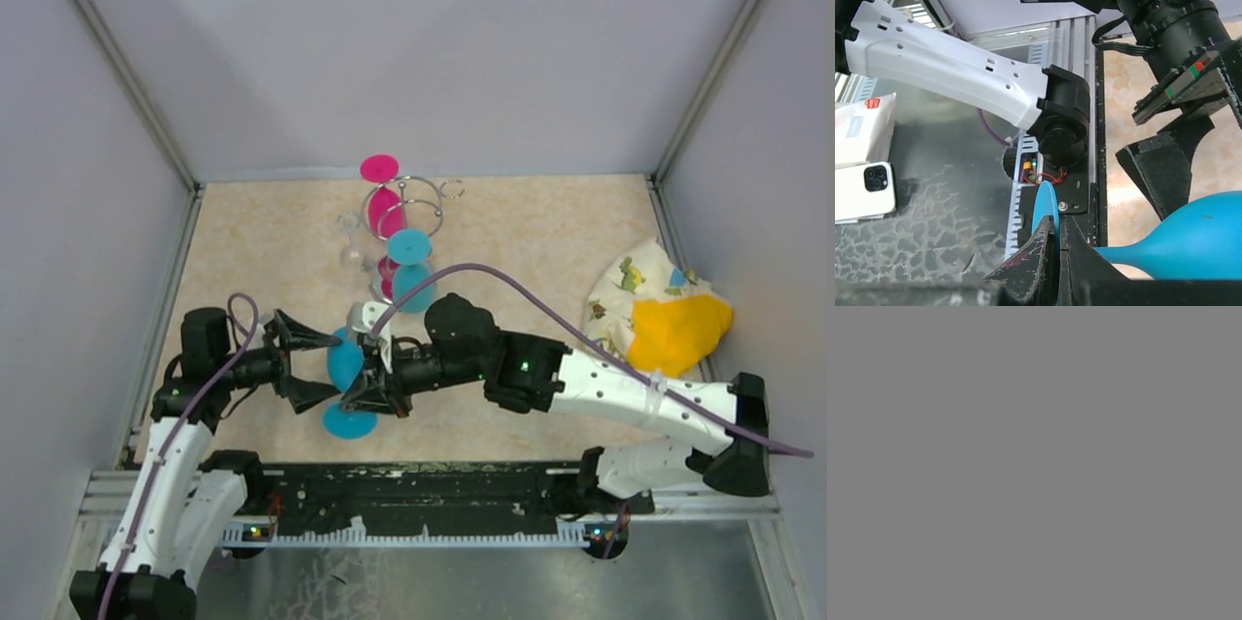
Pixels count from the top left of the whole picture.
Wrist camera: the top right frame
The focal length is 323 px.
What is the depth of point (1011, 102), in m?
0.348
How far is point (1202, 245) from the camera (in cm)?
16.1
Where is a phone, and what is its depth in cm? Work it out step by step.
Pixel: (851, 193)
Edge pixels: (845, 168), (853, 219)
Apparent size = √((853 - 845)² + (219 - 168)²) = 52 px
Actual size ≈ 8.6 cm
Depth = focal length · actual size / apparent size = 323 · 8.6 / 52 = 53.4 cm
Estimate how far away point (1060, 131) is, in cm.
37.4
